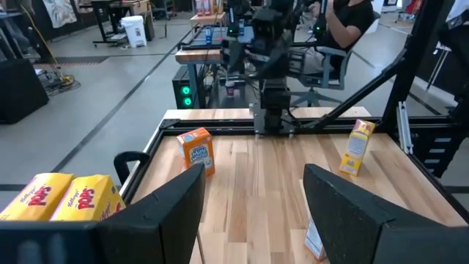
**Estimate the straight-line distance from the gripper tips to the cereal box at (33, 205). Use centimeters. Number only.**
22.6

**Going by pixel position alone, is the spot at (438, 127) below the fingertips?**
no

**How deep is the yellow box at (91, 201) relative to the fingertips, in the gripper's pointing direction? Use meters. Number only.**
0.085

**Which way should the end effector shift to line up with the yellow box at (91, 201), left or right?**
left

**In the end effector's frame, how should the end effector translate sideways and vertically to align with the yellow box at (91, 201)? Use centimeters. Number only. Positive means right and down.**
-14.3, 7.6

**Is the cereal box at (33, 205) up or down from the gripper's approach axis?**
down

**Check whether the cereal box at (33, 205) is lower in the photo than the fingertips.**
yes

